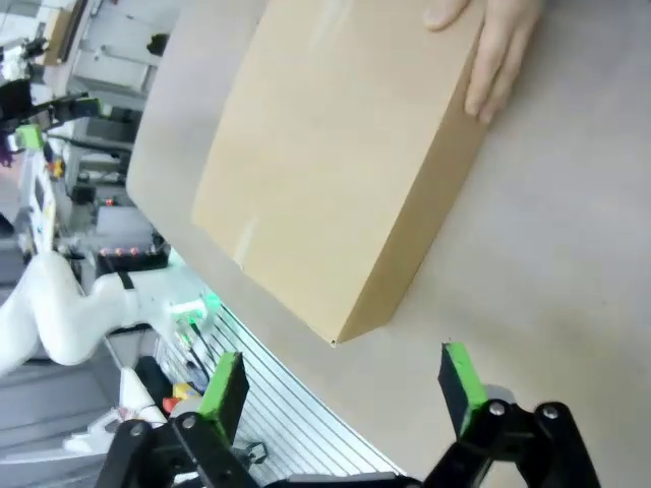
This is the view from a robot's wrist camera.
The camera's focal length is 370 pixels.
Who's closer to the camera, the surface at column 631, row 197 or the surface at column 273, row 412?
The surface at column 631, row 197.
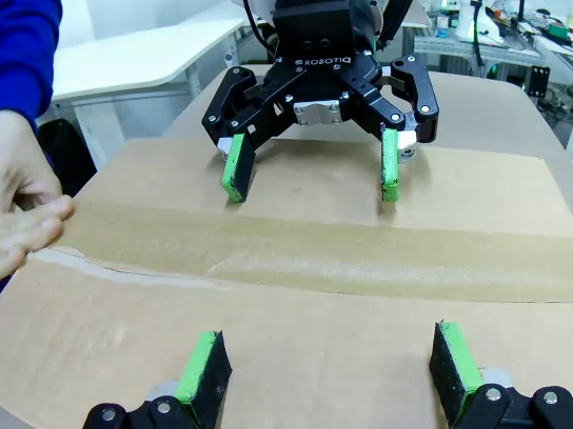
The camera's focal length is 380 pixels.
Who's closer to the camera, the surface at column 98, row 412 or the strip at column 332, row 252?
The surface at column 98, row 412.
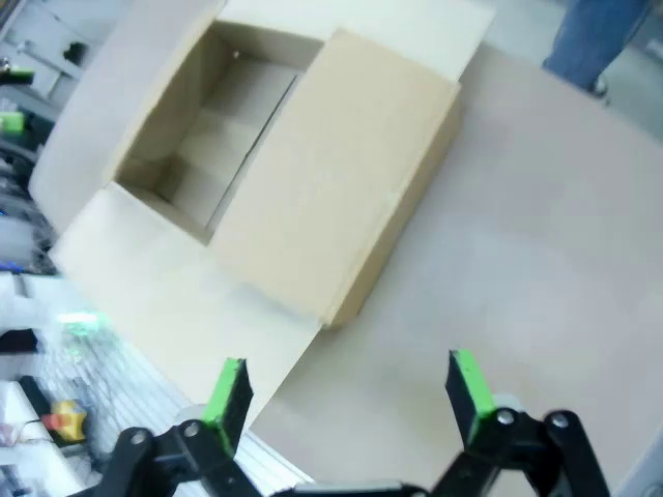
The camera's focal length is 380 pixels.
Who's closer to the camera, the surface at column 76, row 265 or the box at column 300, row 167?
The box at column 300, row 167.
